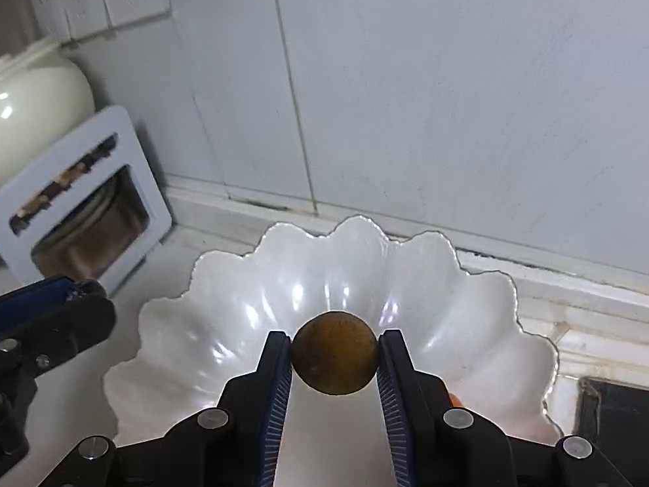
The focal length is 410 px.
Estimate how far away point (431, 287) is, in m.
0.294
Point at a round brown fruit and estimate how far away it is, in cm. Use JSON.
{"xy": [335, 363], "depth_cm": 11.1}
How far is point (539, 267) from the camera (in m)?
0.291
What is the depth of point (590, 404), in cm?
23.4
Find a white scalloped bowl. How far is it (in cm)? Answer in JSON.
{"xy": [223, 327], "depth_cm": 30.0}
